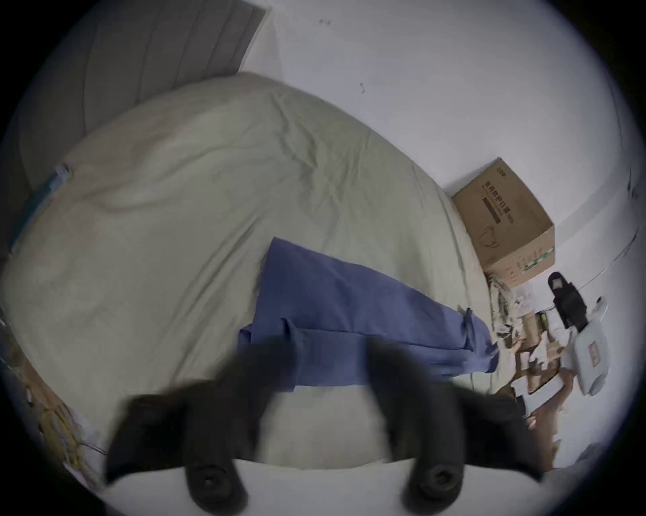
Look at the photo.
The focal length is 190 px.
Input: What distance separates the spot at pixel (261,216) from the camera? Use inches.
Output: 9 in
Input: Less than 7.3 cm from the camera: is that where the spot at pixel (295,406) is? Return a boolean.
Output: false
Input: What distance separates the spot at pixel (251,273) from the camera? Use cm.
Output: 19 cm
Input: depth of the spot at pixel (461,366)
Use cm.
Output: 27 cm
